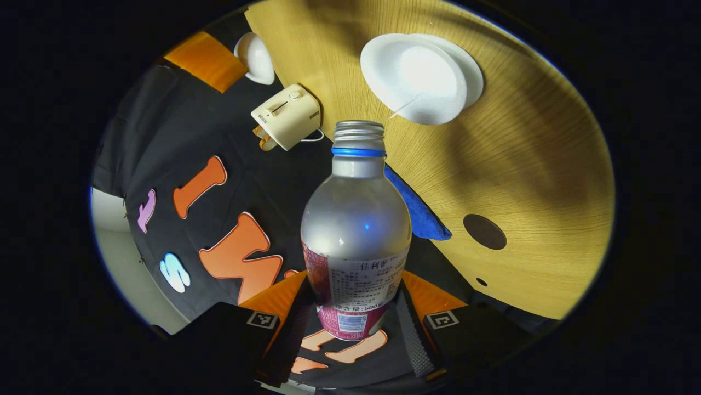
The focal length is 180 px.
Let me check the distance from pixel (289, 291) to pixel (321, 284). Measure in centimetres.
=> 3.0 cm.
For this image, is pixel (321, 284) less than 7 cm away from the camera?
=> No.
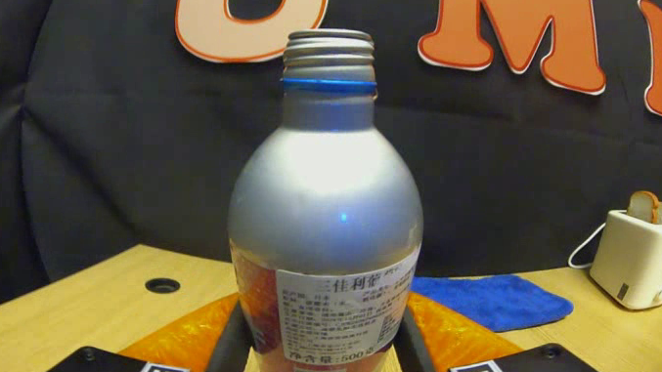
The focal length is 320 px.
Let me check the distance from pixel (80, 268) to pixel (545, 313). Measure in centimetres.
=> 82.7 cm.
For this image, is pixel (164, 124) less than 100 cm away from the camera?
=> Yes.
